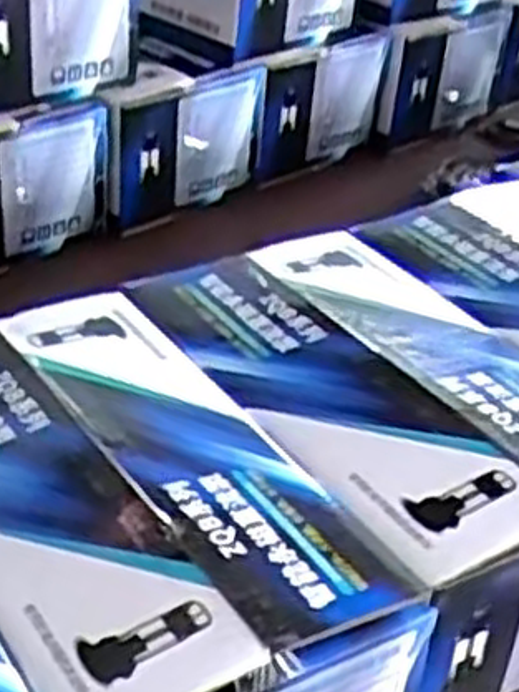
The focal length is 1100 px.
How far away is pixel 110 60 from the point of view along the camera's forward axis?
121.3 cm

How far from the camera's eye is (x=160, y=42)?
4.399 feet

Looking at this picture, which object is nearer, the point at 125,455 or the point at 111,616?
the point at 111,616

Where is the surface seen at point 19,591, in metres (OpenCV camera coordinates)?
(-0.138, 0.141, 0.618)

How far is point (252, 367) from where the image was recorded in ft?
2.694

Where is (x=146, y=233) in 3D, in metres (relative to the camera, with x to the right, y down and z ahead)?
(-0.137, -0.136, 1.339)

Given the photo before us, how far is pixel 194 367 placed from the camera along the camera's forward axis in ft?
2.665

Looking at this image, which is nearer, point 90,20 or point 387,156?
point 90,20

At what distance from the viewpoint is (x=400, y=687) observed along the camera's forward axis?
0.664 m

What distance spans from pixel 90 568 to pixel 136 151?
0.748m

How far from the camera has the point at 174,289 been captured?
0.902 m

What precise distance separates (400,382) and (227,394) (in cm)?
12.6

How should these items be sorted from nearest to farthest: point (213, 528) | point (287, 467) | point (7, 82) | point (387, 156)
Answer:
1. point (213, 528)
2. point (287, 467)
3. point (7, 82)
4. point (387, 156)

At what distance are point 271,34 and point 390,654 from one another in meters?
0.918

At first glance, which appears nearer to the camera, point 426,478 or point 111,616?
point 111,616

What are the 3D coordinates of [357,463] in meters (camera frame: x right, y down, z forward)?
(0.065, 0.079, 0.740)

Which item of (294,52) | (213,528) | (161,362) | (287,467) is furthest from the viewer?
(294,52)

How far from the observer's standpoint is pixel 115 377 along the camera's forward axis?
789 mm

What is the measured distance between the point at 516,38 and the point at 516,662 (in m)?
1.101

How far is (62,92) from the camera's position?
3.953ft

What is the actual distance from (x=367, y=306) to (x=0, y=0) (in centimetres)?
51.8

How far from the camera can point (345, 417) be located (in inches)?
30.67

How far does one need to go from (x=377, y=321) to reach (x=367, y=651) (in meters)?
0.326
